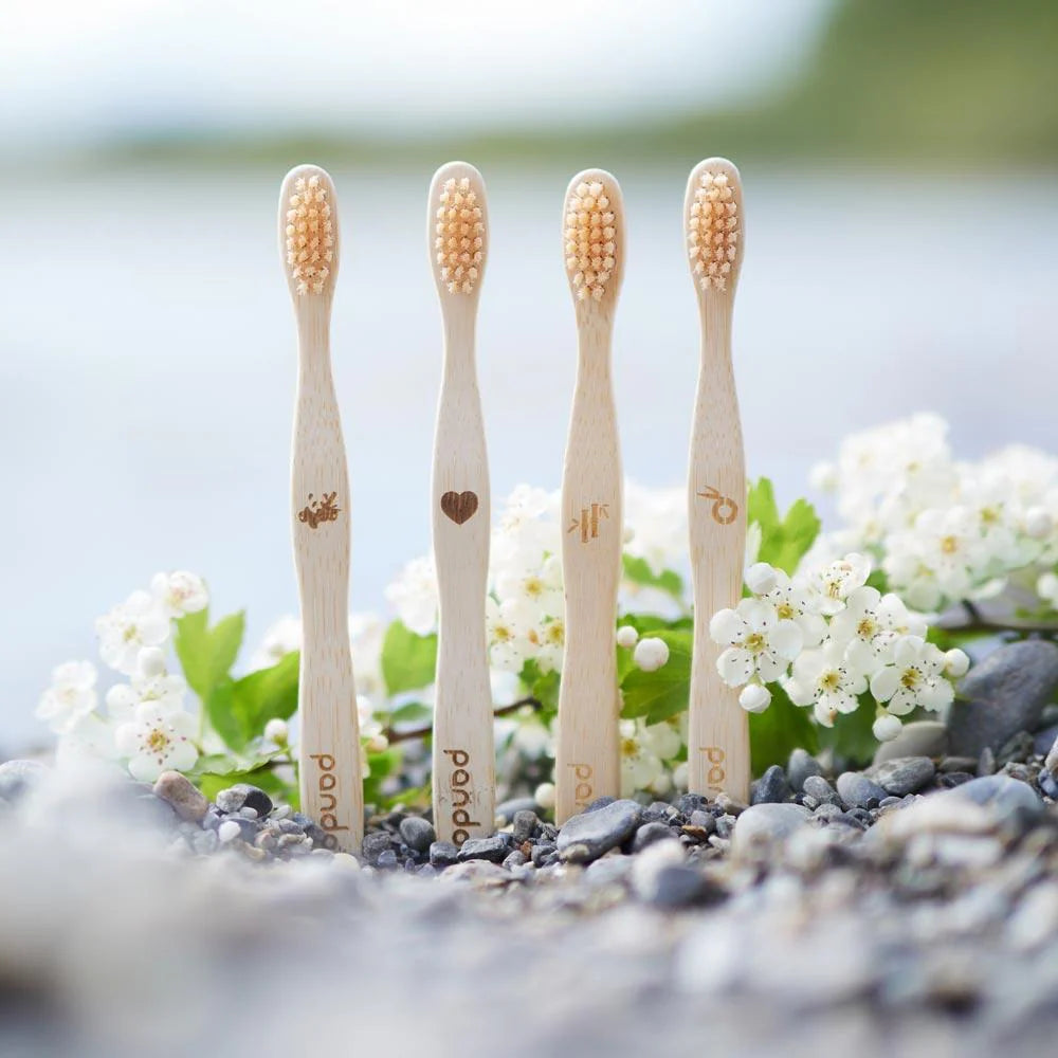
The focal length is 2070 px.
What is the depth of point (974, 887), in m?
0.323
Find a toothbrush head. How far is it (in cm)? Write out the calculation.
Position in the image: (714, 224)
Edge pixels: (713, 158), (715, 291)
Apparent span = √((715 − 713)² + (291 − 158)²) = 133 px
True span ≈ 2.6 cm
Depth = focal length × true span / apparent span = 2070 × 2.6 / 133 = 40.5 cm
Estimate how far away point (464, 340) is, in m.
0.403
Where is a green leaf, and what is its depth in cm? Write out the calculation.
Position in the image: (660, 682)
Edge pixels: (638, 716), (691, 633)
Apparent span = √((691 − 638)² + (716 − 633)²) = 98 px
True span ≈ 2.1 cm
Depth = focal length × true span / apparent span = 2070 × 2.1 / 98 = 44.4 cm
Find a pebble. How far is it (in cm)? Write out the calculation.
Position in the image: (598, 831)
Edge pixels: (559, 851), (641, 808)
Apparent span = √((641 − 559)² + (851 − 808)²) = 93 px
True span ≈ 1.8 cm
Depth = focal length × true span / apparent span = 2070 × 1.8 / 93 = 40.1 cm
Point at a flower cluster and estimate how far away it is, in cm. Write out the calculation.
Position in the image: (832, 646)
Edge pixels: (713, 617), (961, 674)
Apparent span = √((961 − 713)² + (674 − 617)²) = 254 px
True span ≈ 5.1 cm
Depth = focal length × true span / apparent span = 2070 × 5.1 / 254 = 41.6 cm
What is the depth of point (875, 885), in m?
0.330
